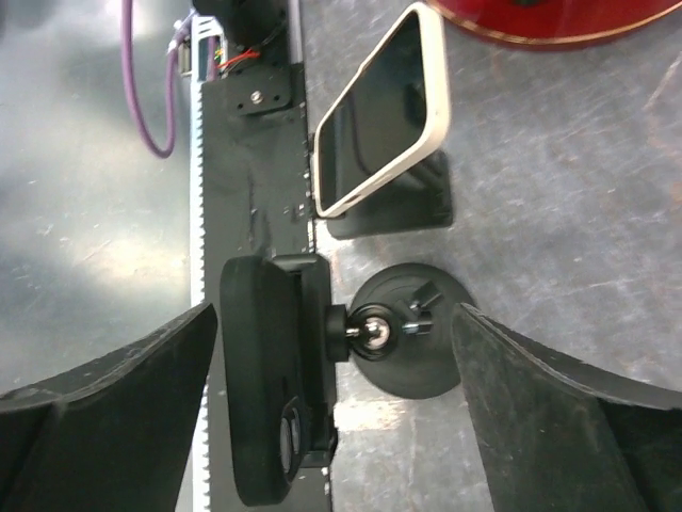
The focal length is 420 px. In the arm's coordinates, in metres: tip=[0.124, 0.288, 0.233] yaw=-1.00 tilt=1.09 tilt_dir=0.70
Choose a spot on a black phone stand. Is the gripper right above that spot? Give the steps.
Black phone stand: at (410, 352)
Where the gripper would land: (358, 322)
Offset right in the picture ≈ 0.012 m
Offset up in the picture ≈ -0.016 m
Picture right, in the arm's axes = (cos(yaw), sin(yaw)) = (cos(-1.00), sin(-1.00)) = (0.540, -0.841)
Picture up, in the arm's axes = (-sin(yaw), cos(yaw)) = (0.841, 0.540)
Move = offset right * picture right + offset up * picture up = 0.012 * (0.540, -0.841) + (-0.016) * (0.841, 0.540) = (-0.007, -0.019) m
New position = tip + move = (0.124, 0.288) + (-0.007, -0.019) = (0.117, 0.269) m
Length of the move = sqrt((-0.007)^2 + (-0.019)^2) = 0.02025 m
Lined up (within 0.02 m)? 0.02025 >= 0.02, so no
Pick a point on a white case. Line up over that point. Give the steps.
White case: at (384, 113)
Where the gripper would land: (358, 322)
Offset right in the picture ≈ 0.014 m
Offset up in the picture ≈ 0.114 m
Picture right, in the arm's axes = (cos(yaw), sin(yaw)) = (cos(-1.00), sin(-1.00)) = (0.540, -0.841)
Picture up, in the arm's axes = (-sin(yaw), cos(yaw)) = (0.841, 0.540)
Move = offset right * picture right + offset up * picture up = 0.014 * (0.540, -0.841) + 0.114 * (0.841, 0.540) = (0.103, 0.050) m
New position = tip + move = (0.124, 0.288) + (0.103, 0.050) = (0.227, 0.338) m
Length of the move = sqrt(0.103^2 + 0.050^2) = 0.114 m
Lined up before the move (within 0.02 m)? 0.114 >= 0.02, so no
